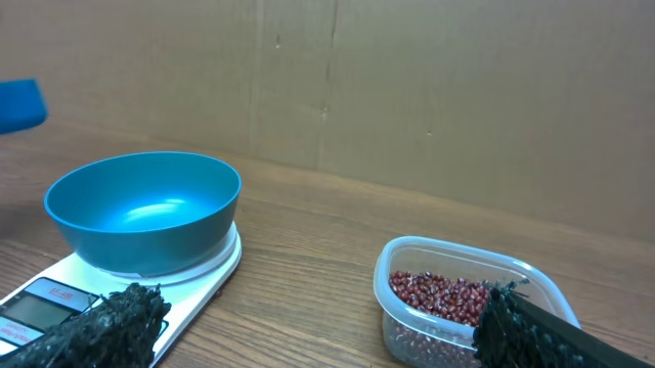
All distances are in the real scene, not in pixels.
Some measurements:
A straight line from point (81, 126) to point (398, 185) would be 70.4 cm long.
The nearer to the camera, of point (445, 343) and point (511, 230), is point (445, 343).
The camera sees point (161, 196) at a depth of 39.5 cm.
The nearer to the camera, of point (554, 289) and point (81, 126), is point (554, 289).
